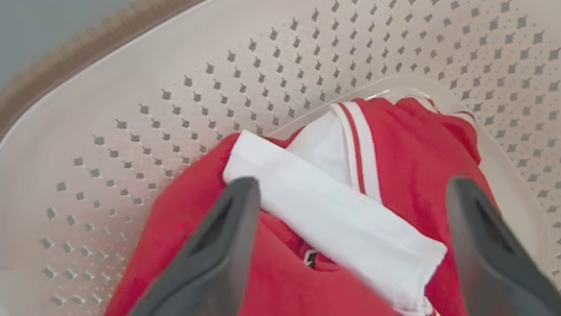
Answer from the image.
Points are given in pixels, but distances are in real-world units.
**Question:** Checking: how far is pixel 421,157 from pixel 155,4? Round it. Don't use digits.
**Answer:** Thirteen centimetres.

**Question:** Using depth, how far is pixel 182,144 from pixel 51,213? Round it. Don't use digits.
**Answer:** Seven centimetres.

**Question:** Find the basket and give the pixel.
**Answer:** 394,28

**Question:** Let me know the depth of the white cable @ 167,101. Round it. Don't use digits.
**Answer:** Not visible.

